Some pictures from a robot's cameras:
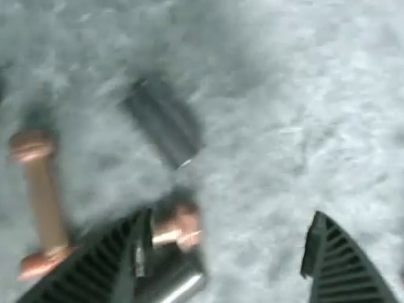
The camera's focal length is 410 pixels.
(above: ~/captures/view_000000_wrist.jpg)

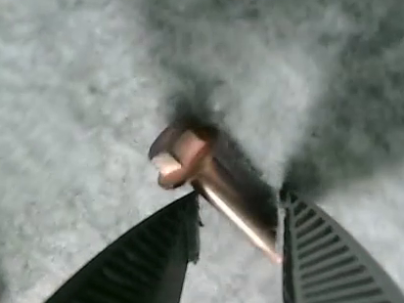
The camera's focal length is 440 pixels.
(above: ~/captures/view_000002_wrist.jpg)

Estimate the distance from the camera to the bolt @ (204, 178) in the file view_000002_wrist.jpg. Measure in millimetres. 121
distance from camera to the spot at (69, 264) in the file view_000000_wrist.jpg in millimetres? 99
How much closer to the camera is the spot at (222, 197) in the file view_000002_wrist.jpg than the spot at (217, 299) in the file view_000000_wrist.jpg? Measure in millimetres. 57
